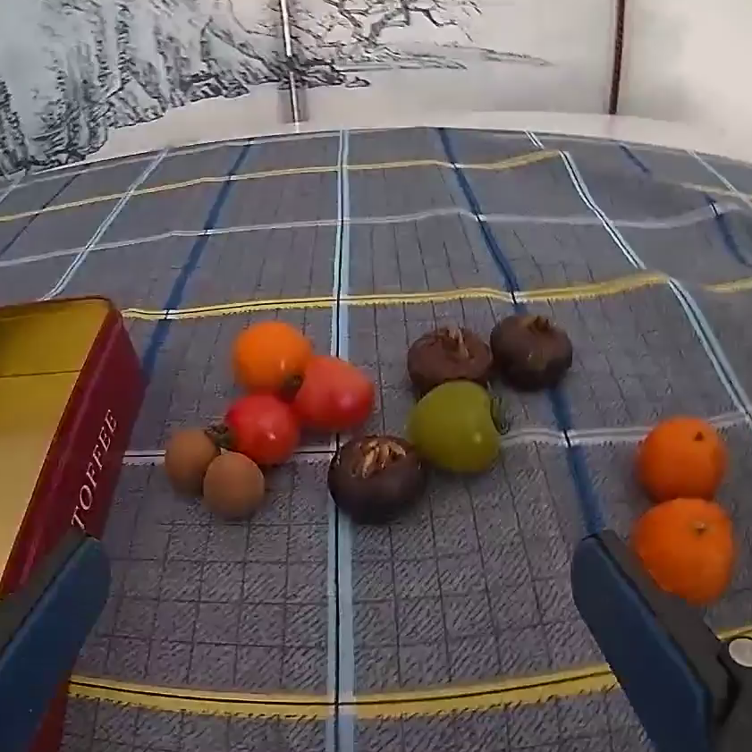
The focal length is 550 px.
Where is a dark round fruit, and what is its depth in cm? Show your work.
Pixel: (444, 355)
Edges: (406, 367), (488, 349)
Size in pixels = √((488 − 406)² + (367 − 349)²) = 84 px
True size ≈ 3.8 cm
Distance = focal length × true size / size in pixels = 550 × 3.8 / 84 = 24.9 cm
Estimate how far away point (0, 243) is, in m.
0.444
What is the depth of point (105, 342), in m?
0.228
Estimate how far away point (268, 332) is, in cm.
24.7
